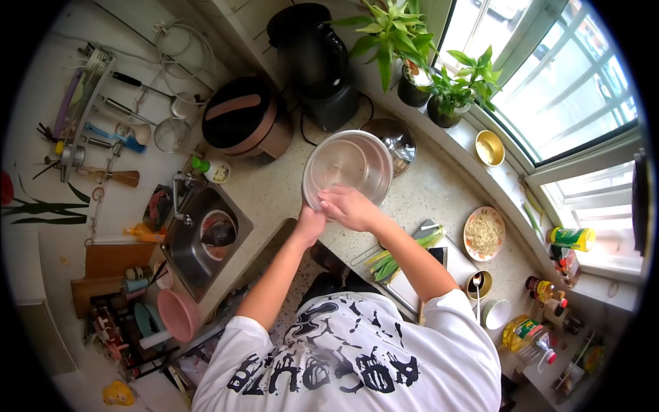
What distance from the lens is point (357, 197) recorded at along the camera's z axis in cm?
45.2

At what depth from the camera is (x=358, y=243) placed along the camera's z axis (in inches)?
28.72

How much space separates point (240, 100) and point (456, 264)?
3.047ft

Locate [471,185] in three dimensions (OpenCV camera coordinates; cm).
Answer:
(53.7, -5.8, 63.0)

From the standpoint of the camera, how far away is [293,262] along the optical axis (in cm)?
44.9

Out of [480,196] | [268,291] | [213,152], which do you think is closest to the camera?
[268,291]

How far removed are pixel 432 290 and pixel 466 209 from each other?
0.459 m

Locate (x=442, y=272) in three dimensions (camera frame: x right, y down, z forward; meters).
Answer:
(0.241, 0.146, 0.365)

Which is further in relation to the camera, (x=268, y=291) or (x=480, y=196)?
(x=480, y=196)

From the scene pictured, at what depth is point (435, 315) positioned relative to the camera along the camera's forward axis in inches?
12.70

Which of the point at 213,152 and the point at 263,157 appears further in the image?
the point at 213,152

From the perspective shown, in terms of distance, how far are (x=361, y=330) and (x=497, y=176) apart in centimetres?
62.7

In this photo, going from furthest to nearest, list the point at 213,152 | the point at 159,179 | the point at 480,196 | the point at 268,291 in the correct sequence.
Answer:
the point at 213,152, the point at 159,179, the point at 480,196, the point at 268,291

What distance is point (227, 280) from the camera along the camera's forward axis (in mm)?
821

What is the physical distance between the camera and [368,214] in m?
0.431

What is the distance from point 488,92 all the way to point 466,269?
0.606m

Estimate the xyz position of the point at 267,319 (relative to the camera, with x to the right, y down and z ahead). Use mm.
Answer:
(-119, 253, 392)

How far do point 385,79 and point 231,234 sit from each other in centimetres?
92.6

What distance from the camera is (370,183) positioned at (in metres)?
0.543

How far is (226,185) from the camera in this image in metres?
0.878

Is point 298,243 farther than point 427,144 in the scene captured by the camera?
No

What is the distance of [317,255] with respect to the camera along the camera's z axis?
1.558 metres

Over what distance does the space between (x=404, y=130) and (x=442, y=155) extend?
167mm
